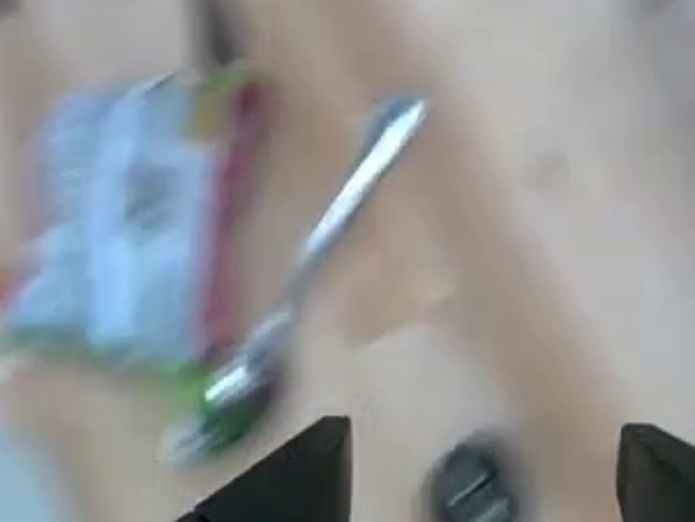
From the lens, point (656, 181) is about 0.289 meters away.
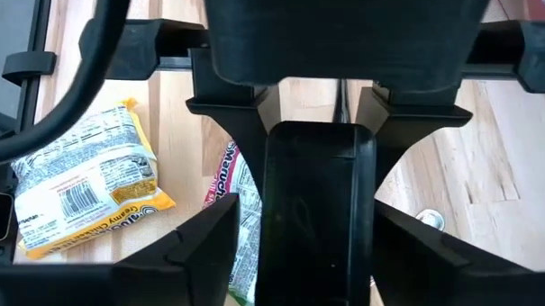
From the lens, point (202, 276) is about 0.066 meters away.
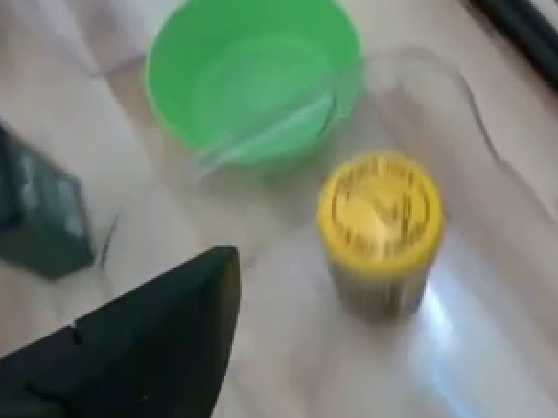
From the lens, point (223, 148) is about 0.343 meters away.
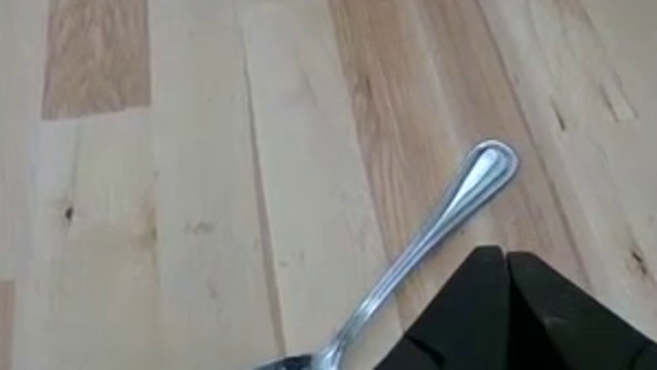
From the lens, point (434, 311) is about 0.082 meters away.
